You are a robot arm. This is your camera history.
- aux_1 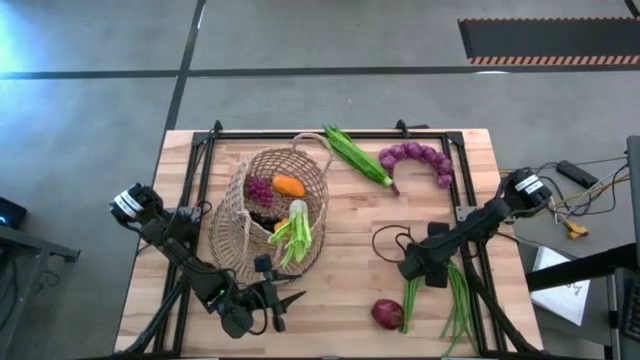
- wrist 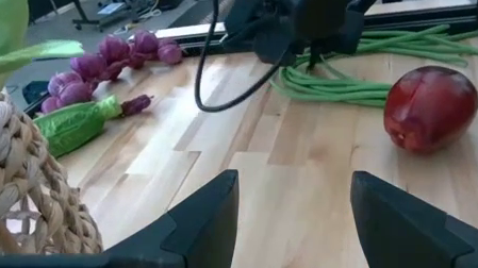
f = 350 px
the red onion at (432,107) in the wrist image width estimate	88mm
